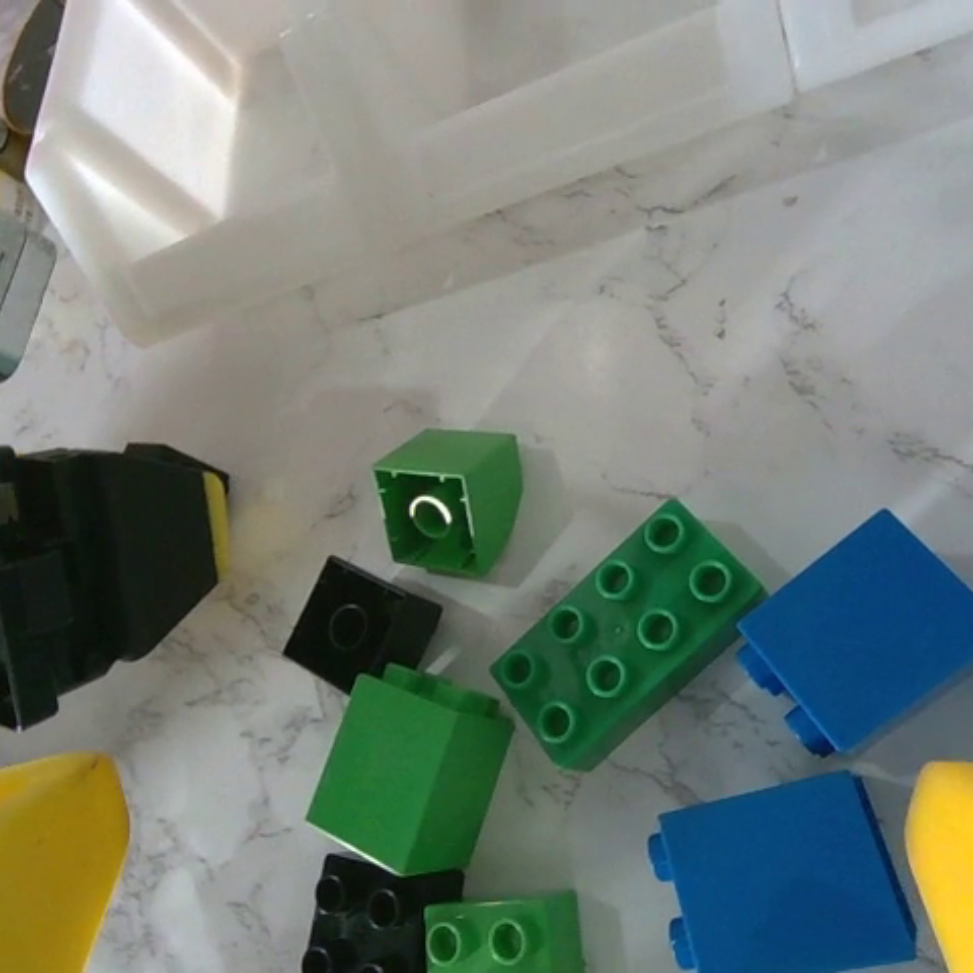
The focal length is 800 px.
Q1. Suppose the green eight-stud lego at pixel (625,629) stays put and the green cube at pixel (416,765) is blown toward it. Would the green cube at pixel (416,765) drift to the right in the photo?
A1. yes

Q2. If this image were mirrored top-to-bottom, would the green eight-stud lego at pixel (625,629) then be to the left or right of the green cube at pixel (416,765)?
A2. right

